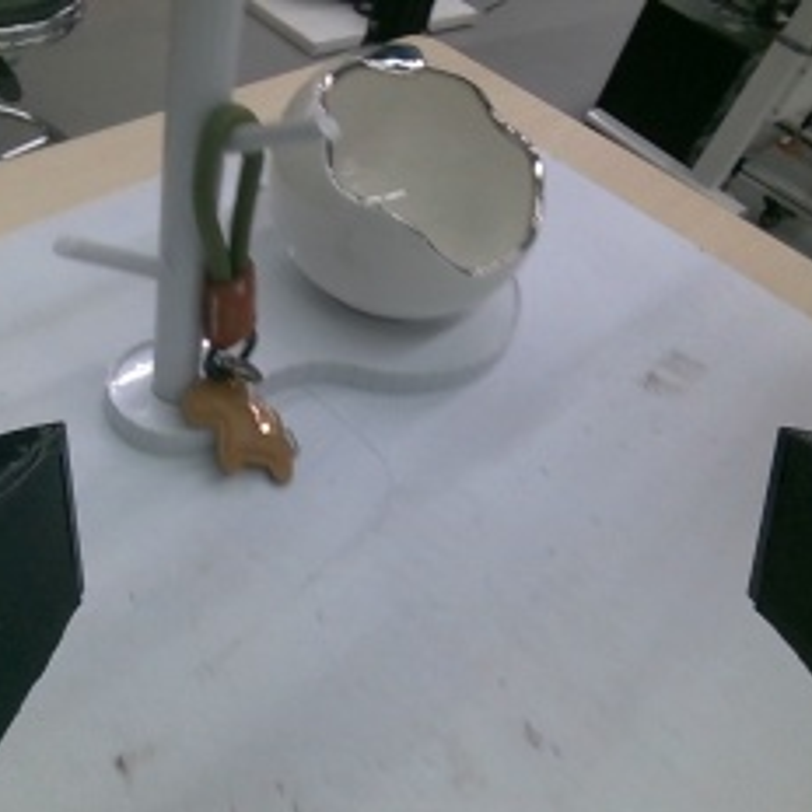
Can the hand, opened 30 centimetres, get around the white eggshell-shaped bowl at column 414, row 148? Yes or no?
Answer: yes
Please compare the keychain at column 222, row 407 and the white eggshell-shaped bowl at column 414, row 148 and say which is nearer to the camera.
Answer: the keychain
